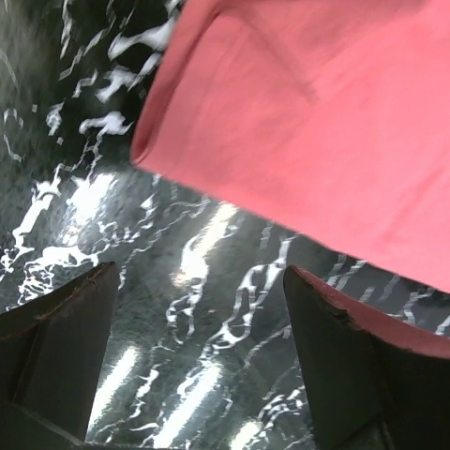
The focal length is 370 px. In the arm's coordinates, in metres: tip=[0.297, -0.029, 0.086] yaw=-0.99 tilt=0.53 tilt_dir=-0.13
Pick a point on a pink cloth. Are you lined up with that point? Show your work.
Pink cloth: pixel (345, 119)
Where the gripper would land: (158, 208)
Error right in the picture ≈ 0.116 m
Error up in the picture ≈ 0.044 m
Picture right, in the arm's axes = (cos(yaw), sin(yaw)) = (cos(-0.99), sin(-0.99)) = (0.549, -0.836)
Picture up, in the arm's axes = (-sin(yaw), cos(yaw)) = (0.836, 0.549)
Move = error right * picture right + error up * picture up = 0.116 * (0.549, -0.836) + 0.044 * (0.836, 0.549) = (0.100, -0.073) m
New position = tip + move = (0.297, -0.029) + (0.100, -0.073) = (0.397, -0.102) m
Length of the move = sqrt(0.100^2 + (-0.073)^2) = 0.124 m
Lined up (within 0.02 m)? 0.124 >= 0.02, so no
